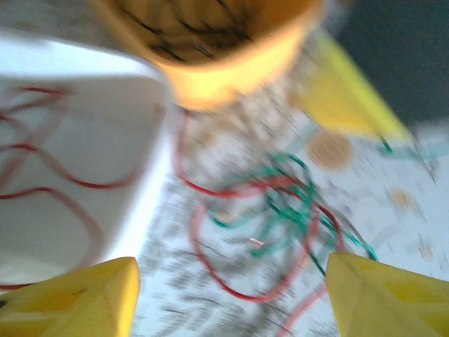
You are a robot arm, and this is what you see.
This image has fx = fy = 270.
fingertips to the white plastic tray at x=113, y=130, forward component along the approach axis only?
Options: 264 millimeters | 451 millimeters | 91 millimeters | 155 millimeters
155 millimeters
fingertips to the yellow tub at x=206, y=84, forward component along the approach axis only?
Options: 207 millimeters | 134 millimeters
134 millimeters
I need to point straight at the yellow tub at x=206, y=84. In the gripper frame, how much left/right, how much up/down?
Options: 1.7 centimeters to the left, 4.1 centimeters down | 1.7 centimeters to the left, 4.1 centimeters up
1.7 centimeters to the left, 4.1 centimeters up
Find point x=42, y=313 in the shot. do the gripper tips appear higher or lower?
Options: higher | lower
higher
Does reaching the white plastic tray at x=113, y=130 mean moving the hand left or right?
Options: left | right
left
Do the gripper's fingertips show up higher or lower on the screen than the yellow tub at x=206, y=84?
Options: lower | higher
lower
